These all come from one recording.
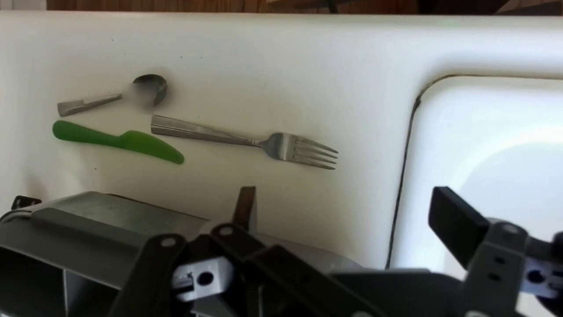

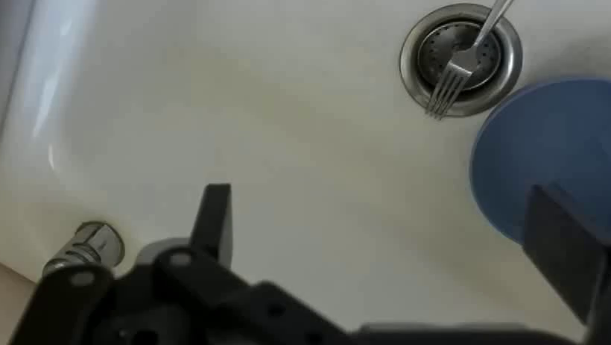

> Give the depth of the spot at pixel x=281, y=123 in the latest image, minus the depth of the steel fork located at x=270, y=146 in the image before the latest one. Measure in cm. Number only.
28.8
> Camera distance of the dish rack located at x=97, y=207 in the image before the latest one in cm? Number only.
26.9
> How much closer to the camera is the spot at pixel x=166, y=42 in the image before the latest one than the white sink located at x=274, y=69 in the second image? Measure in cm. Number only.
24.3
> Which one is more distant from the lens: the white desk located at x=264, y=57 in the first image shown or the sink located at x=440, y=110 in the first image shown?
white desk
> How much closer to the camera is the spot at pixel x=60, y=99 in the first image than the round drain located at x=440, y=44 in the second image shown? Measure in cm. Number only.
15.8
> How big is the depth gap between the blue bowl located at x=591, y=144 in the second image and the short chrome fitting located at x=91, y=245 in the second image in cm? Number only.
11.0
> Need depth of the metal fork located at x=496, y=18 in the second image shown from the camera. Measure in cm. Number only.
51.4
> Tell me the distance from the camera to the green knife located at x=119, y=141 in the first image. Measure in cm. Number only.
36.1
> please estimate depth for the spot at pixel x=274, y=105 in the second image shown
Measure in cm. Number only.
59.1
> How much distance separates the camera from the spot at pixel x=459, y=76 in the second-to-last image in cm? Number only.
25.5
